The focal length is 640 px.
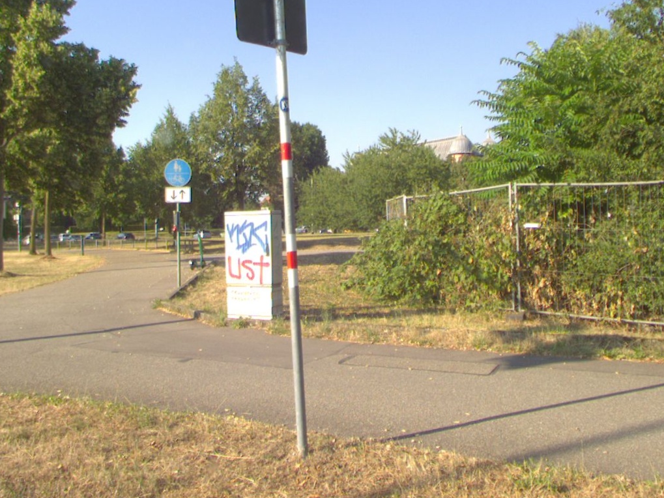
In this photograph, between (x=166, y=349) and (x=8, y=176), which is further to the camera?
(x=8, y=176)

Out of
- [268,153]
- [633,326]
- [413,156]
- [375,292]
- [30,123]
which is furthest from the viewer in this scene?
[413,156]

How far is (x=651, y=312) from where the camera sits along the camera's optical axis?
400 inches

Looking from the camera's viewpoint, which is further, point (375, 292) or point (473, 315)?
point (375, 292)

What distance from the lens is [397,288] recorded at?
10909 mm

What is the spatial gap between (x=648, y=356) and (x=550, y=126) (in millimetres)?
5367

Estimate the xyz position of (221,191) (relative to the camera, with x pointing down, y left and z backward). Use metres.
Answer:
(-2.83, 5.72, -32.65)

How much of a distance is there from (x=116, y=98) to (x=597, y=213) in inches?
515

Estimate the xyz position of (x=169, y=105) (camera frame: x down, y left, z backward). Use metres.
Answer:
(-9.17, 10.80, -42.03)

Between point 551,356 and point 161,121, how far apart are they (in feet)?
127

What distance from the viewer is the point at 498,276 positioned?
9.75 metres

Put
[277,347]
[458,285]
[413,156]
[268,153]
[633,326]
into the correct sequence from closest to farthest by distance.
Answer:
1. [277,347]
2. [633,326]
3. [458,285]
4. [268,153]
5. [413,156]

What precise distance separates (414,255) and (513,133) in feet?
8.84

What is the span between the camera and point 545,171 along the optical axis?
1054cm

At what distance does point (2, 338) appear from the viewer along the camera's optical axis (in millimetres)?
8656

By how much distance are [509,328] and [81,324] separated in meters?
6.24

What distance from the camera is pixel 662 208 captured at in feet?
27.7

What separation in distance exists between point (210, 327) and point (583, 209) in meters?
6.74

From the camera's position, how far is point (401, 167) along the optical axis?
6057 cm

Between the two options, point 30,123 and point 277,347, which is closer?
point 277,347

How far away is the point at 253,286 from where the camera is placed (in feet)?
29.0

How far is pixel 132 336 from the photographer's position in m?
8.40

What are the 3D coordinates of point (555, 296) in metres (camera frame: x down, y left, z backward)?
(0.64, -3.12, -9.09)
